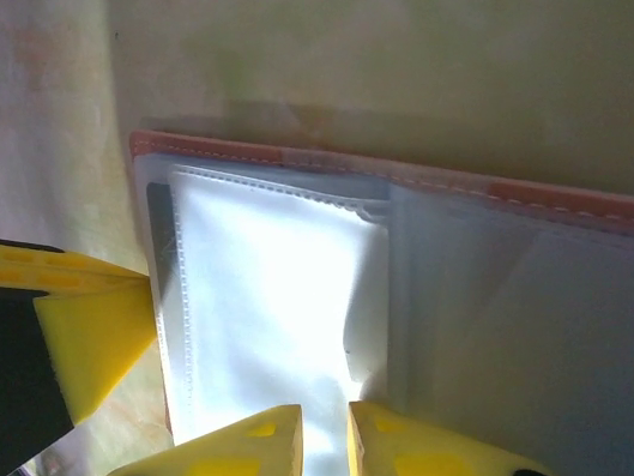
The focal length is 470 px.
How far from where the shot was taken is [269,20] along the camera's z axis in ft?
0.304

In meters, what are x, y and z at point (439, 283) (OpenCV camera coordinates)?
(0.021, 0.008, 0.081)

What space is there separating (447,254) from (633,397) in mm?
33

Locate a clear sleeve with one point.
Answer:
(278,290)

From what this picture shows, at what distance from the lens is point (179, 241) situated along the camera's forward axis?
125mm

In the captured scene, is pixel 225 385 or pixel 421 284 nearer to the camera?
pixel 421 284

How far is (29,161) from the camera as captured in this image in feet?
0.634

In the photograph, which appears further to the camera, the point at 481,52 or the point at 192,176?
the point at 192,176

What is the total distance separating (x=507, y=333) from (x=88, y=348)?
0.318 ft

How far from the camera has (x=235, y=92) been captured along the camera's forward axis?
104 mm

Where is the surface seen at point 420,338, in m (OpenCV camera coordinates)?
(0.019, 0.019, 0.086)

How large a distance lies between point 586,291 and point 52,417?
11.8 cm

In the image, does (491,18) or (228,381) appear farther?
(228,381)

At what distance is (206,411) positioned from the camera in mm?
140

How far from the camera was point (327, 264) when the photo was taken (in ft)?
0.308

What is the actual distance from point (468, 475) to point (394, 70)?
0.064 metres

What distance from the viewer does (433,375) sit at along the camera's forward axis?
0.087m

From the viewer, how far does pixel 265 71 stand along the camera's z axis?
9.7 centimetres
